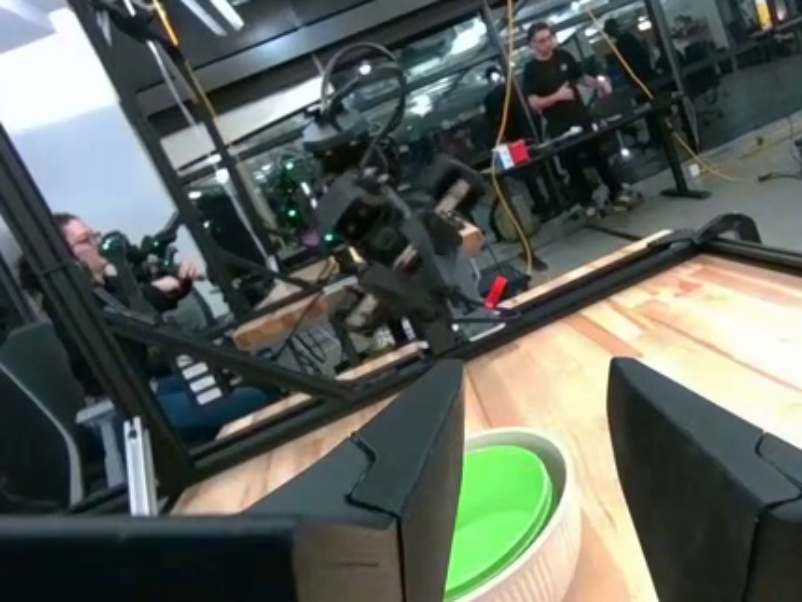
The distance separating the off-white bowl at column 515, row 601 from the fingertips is 22.3 centimeters.
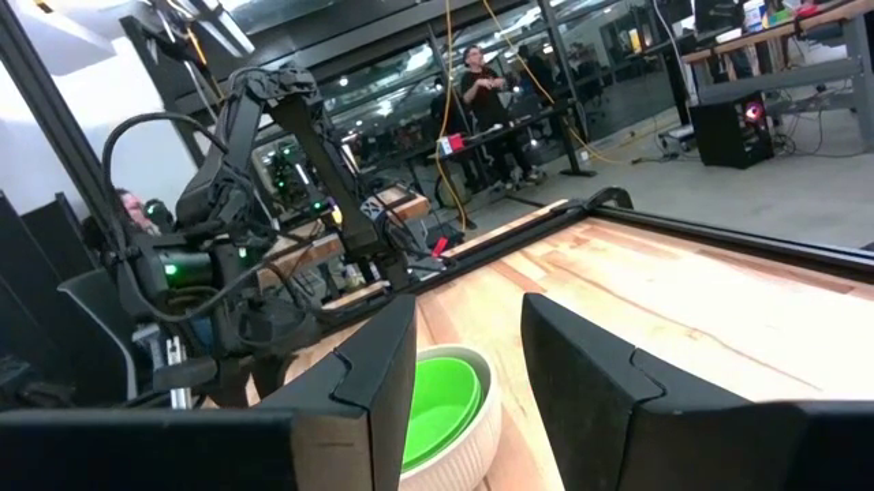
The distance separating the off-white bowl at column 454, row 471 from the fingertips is 22.4 centimeters.
